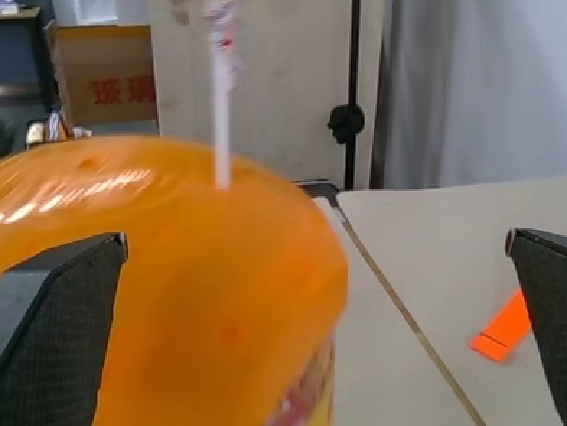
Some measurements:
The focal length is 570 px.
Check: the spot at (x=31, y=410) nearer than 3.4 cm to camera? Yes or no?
No.
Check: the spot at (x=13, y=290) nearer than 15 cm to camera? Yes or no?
Yes.
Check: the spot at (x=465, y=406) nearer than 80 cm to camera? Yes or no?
Yes.
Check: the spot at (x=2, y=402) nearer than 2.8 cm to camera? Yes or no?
No.
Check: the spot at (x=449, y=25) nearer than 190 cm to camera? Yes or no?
Yes.
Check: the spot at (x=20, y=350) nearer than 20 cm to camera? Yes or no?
Yes.
